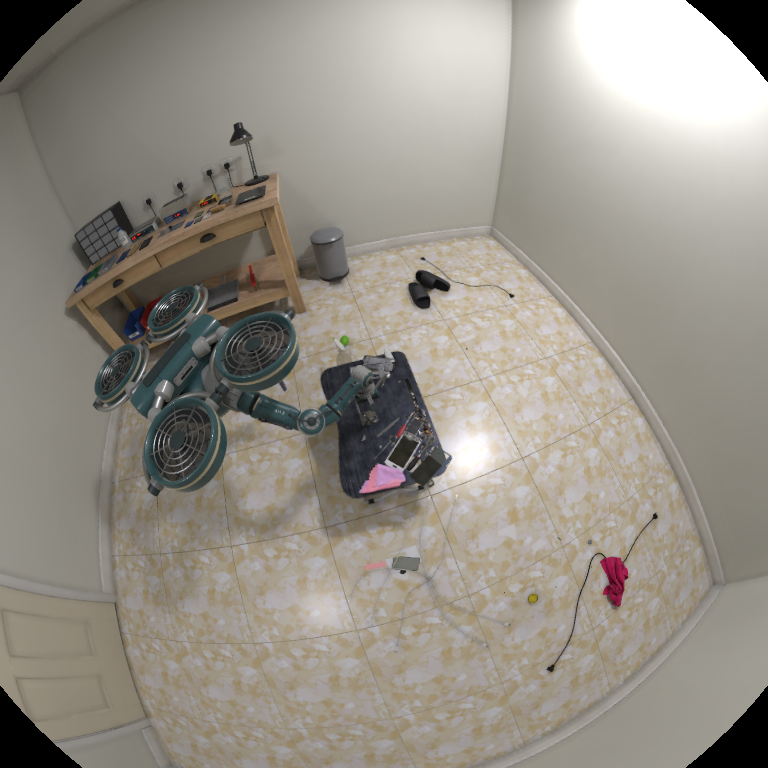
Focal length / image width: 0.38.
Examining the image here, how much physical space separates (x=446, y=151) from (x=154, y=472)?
256.9 centimetres

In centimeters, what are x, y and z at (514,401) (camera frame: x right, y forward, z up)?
(71.5, 150.3, -9.6)

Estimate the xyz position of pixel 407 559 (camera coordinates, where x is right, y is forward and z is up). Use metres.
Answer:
(0.101, 1.107, -0.754)

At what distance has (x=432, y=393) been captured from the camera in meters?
1.562

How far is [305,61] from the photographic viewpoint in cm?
96.3

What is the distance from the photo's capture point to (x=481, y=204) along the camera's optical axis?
222.4 cm

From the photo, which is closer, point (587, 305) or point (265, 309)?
point (587, 305)

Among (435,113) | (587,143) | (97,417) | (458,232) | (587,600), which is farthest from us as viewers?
(458,232)

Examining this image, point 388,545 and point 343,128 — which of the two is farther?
point 343,128

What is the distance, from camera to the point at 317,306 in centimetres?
200.7

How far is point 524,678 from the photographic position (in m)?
0.717

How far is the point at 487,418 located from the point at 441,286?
1042 millimetres

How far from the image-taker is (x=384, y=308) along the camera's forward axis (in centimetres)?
195.0

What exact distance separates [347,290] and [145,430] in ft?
5.803

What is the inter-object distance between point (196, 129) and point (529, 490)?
9.353 feet

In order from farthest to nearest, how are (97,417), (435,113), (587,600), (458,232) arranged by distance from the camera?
1. (458,232)
2. (435,113)
3. (97,417)
4. (587,600)

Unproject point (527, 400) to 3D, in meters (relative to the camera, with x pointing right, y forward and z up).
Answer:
(0.797, 1.500, -0.092)

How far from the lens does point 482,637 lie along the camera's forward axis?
87.4 centimetres

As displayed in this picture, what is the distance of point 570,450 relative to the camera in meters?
1.316

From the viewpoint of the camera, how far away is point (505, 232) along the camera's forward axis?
89.85 inches

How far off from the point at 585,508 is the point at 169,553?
2172 mm

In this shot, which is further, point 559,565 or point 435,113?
point 435,113

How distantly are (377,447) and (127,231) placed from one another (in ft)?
7.296
